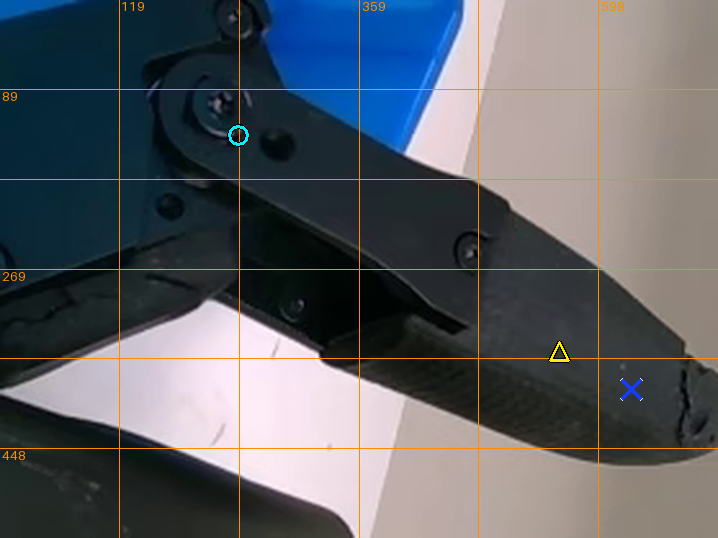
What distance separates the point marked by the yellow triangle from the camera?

approx. 9.5 cm

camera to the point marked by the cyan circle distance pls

approx. 8.2 cm

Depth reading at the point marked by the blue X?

approx. 10.0 cm

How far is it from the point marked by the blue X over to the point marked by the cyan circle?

approx. 4.6 cm

